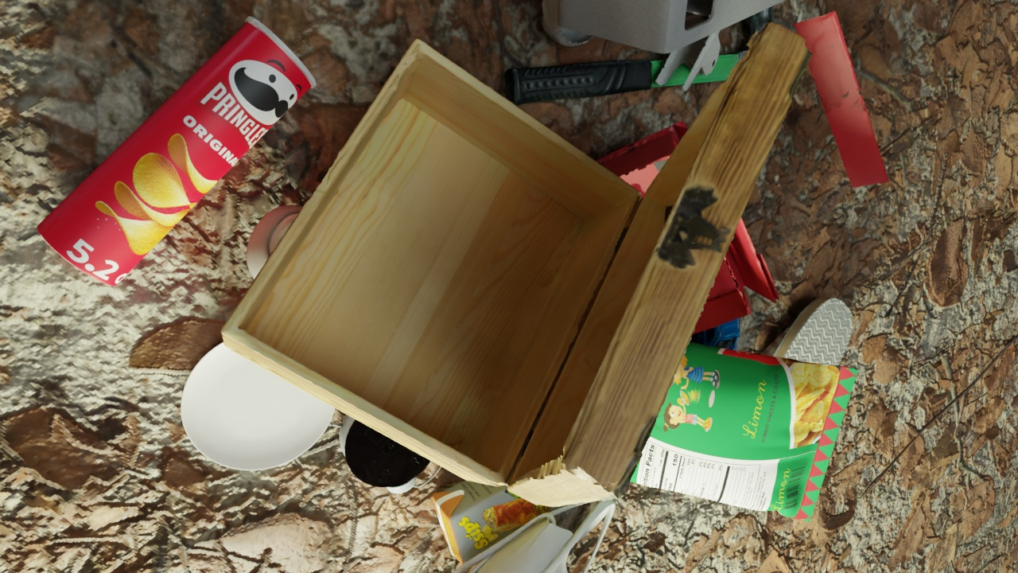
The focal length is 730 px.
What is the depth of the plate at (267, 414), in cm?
66.4
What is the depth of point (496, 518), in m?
0.764
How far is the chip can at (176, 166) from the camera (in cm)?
55.9
